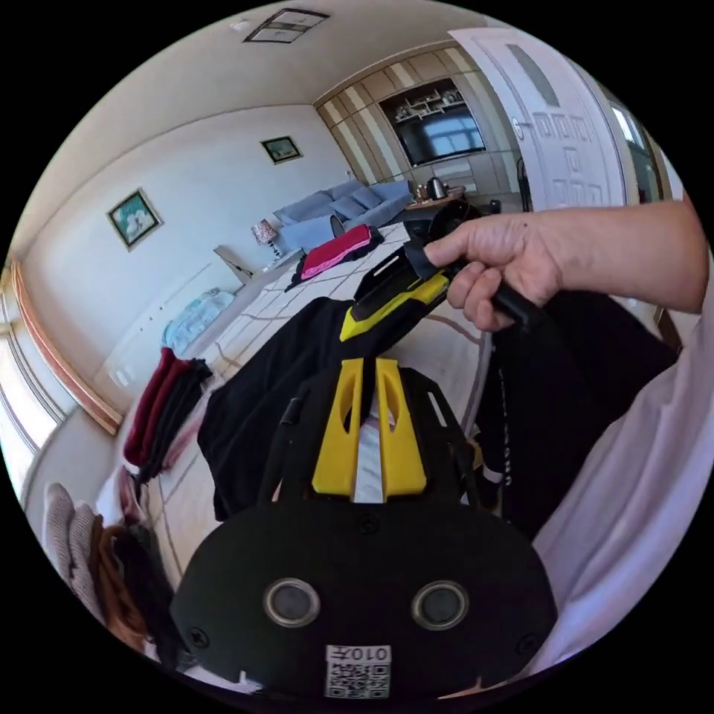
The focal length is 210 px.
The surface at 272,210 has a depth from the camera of 7.1 ft.
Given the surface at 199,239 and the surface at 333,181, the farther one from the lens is the surface at 333,181.
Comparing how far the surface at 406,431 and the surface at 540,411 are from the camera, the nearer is the surface at 406,431.
